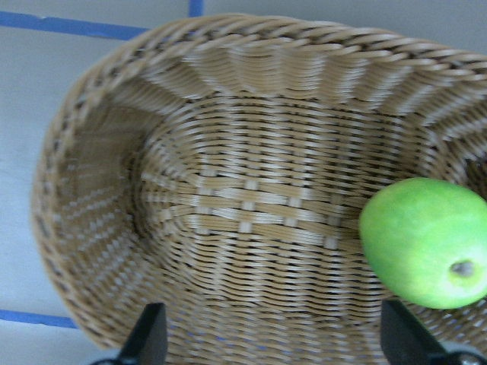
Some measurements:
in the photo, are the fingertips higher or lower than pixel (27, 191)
In the photo, the fingertips appear lower than pixel (27, 191).
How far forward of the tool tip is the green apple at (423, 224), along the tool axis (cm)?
Looks like 5.3 centimetres.
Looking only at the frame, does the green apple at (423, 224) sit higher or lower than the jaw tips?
In the frame, the green apple at (423, 224) appears higher than the jaw tips.
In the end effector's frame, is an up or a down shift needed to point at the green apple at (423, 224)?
Go up.
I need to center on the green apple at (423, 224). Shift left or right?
Right!
